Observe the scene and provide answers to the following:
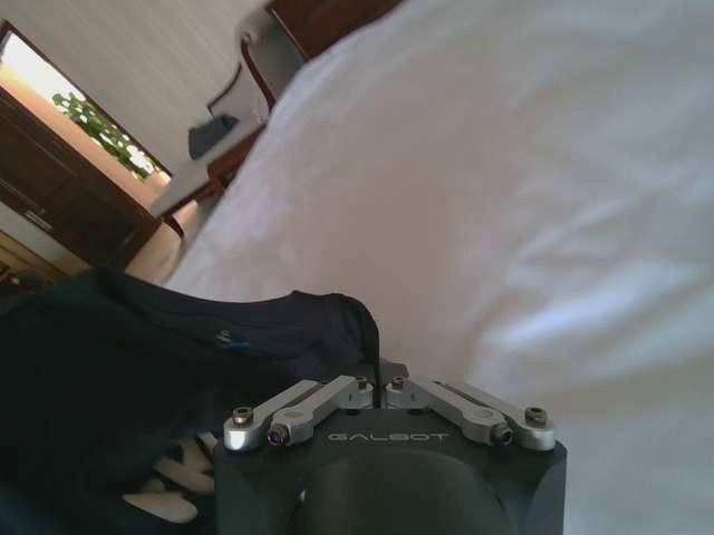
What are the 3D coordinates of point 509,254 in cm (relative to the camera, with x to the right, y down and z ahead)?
(11.5, -1.3, 32.0)

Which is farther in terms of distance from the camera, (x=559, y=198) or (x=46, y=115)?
(x=46, y=115)

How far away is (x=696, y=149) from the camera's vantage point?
0.893 feet

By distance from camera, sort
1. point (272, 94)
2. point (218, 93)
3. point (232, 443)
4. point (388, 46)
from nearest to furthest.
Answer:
point (232, 443)
point (388, 46)
point (272, 94)
point (218, 93)

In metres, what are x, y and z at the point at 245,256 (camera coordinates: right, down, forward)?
(-0.149, -0.021, 0.614)

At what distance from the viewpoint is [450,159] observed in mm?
446

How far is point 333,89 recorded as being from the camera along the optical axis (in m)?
0.974

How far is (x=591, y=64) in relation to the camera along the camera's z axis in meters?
0.394

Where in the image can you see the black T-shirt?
(122, 367)

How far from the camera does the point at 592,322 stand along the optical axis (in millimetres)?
247

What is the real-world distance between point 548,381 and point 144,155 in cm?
502.4

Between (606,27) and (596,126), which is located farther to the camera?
(606,27)

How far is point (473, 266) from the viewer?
33.5 centimetres

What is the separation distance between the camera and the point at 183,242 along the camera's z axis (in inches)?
144.72

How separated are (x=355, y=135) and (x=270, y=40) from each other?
2.467m

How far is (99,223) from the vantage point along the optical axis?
175.02 inches

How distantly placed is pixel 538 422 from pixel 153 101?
4315 mm

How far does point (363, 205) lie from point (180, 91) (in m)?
3.735
